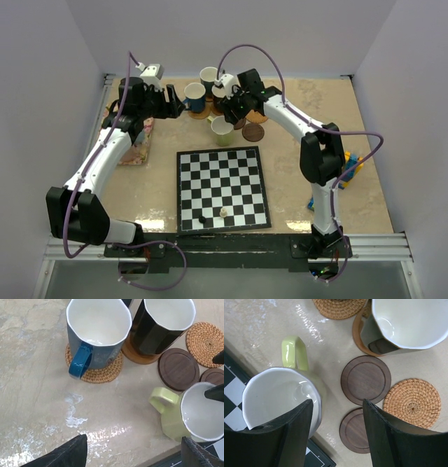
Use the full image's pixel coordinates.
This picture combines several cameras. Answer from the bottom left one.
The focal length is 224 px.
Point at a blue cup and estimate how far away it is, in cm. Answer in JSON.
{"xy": [98, 322], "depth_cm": 29.9}
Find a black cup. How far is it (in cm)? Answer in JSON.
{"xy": [168, 312], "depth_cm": 34.9}
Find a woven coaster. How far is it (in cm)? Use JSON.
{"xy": [96, 373], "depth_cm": 38.2}
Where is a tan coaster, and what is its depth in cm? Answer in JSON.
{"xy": [136, 353], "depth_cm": 41.3}
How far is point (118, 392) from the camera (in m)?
0.393
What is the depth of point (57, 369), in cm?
36.8
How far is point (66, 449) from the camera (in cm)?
11.4
